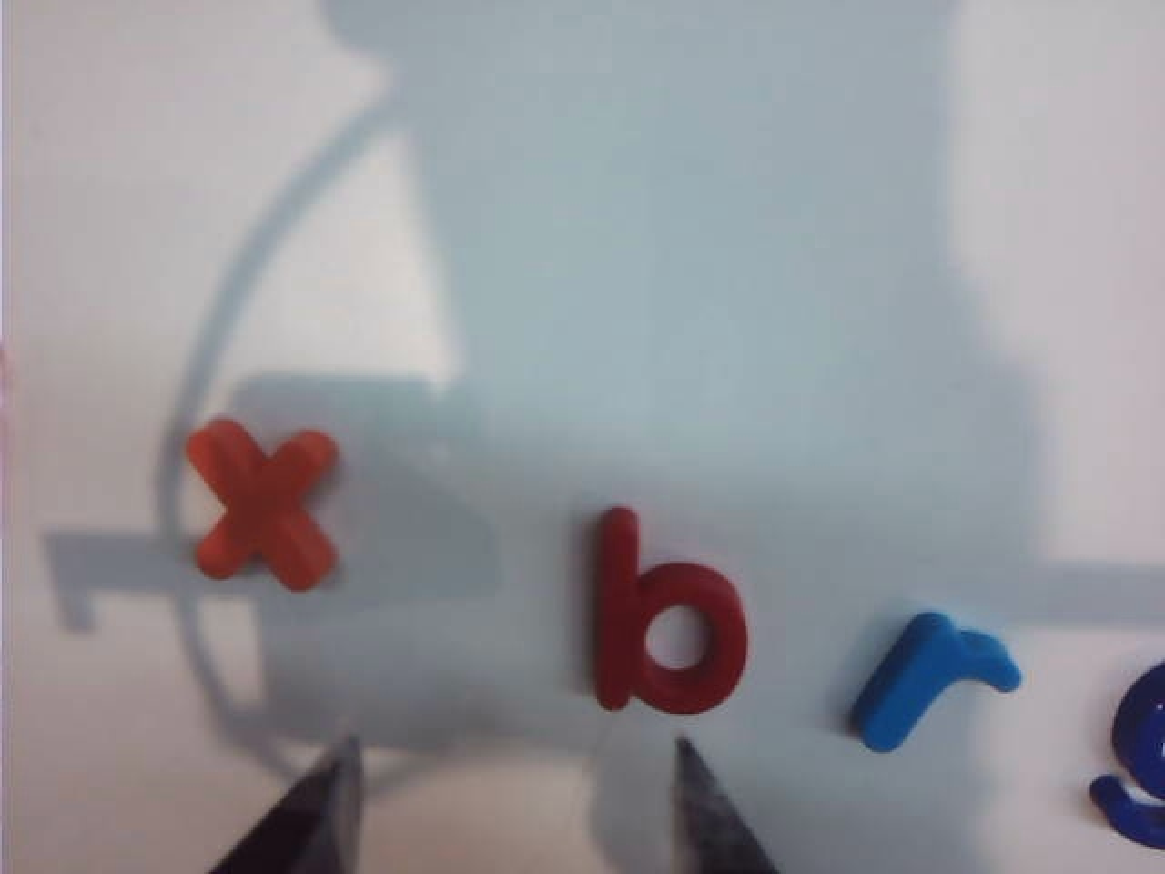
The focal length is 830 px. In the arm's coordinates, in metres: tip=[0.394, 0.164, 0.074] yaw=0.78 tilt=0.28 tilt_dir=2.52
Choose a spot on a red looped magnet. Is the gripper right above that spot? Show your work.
Red looped magnet: at (632, 599)
Spot straight below the gripper: (551, 608)
Gap right in the picture ≈ 0.013 m
Gap up in the picture ≈ 0.004 m
Picture right, in the arm's axes = (cos(yaw), sin(yaw)) = (cos(0.78), sin(0.78)) = (0.711, 0.703)
Picture up, in the arm's axes = (-sin(yaw), cos(yaw)) = (-0.703, 0.711)
Move = gap right × picture right + gap up × picture up = 0.013 × (0.711, 0.703) + 0.004 × (-0.703, 0.711) = (0.006, 0.012) m
Target = tip + move = (0.394, 0.164) + (0.006, 0.012) = (0.400, 0.176) m
Length of the move = √(0.006² + 0.012²) = 0.013 m
Lined up (within 0.02 m)? 0.013 < 0.02, so yes
